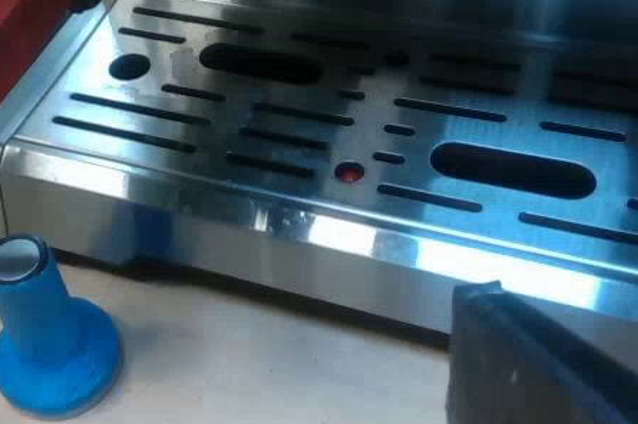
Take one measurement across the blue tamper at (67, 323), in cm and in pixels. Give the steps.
Actual size ≈ 4.3 cm
Edge pixels: (1, 331), (110, 319)
Apparent size = √((110 − 1)² + (331 − 319)²) = 110 px
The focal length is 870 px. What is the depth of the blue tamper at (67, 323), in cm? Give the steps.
Depth = focal length × actual size / apparent size = 870 × 4.3 / 110 = 34.0 cm
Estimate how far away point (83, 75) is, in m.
0.386
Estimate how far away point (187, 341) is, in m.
0.347
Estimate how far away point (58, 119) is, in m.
0.371
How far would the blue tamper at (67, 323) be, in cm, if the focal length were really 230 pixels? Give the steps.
Depth = focal length × actual size / apparent size = 230 × 4.3 / 110 = 9.0 cm
